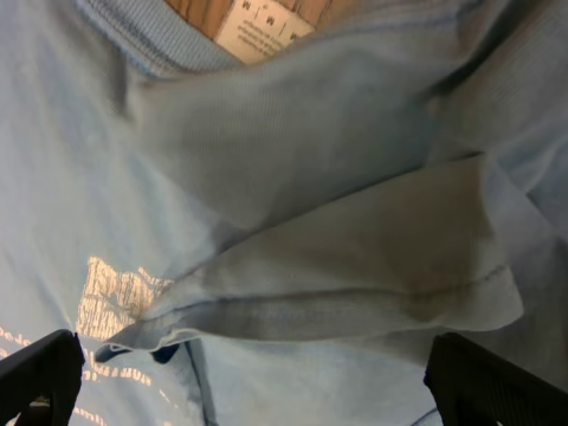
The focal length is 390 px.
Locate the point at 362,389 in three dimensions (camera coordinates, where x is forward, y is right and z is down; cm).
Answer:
(15.0, 3.0, 6.8)

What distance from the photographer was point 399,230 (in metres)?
0.116

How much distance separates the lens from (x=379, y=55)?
10.1 cm

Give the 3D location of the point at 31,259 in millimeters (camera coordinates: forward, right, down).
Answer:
(185, -129, 24)

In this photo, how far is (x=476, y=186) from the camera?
0.107 meters

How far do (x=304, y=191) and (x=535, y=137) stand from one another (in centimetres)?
6.4

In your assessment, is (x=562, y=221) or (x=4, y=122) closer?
(x=562, y=221)

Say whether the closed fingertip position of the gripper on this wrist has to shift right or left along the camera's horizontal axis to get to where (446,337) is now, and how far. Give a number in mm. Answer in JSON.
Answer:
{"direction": "right", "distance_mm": 45}

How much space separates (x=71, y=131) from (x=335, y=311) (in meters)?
0.122

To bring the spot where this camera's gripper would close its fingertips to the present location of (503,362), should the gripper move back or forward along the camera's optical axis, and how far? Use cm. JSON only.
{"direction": "back", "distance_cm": 1.8}

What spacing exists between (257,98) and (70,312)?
15.6 cm

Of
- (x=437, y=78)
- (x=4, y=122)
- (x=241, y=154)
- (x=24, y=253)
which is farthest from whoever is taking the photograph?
(x=24, y=253)

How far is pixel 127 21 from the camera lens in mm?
123

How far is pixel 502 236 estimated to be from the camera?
11.3cm

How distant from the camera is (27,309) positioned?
0.203 meters

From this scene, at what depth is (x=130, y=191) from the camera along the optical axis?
150 mm

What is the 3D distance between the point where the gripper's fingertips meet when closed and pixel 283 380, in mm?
75

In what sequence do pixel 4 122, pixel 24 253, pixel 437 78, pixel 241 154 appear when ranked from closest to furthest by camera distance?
pixel 437 78, pixel 241 154, pixel 4 122, pixel 24 253

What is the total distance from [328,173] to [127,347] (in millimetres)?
122

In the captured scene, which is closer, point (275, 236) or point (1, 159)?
point (275, 236)

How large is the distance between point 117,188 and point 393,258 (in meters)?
0.108

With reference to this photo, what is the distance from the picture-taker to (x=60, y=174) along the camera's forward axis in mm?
158

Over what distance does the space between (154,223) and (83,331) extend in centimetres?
9.0

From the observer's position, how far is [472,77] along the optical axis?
0.333 feet

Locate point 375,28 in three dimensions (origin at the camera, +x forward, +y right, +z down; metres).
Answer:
(0.099, 0.023, -0.047)

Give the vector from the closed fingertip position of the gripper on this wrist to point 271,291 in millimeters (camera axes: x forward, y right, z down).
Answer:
(38, 3, -7)
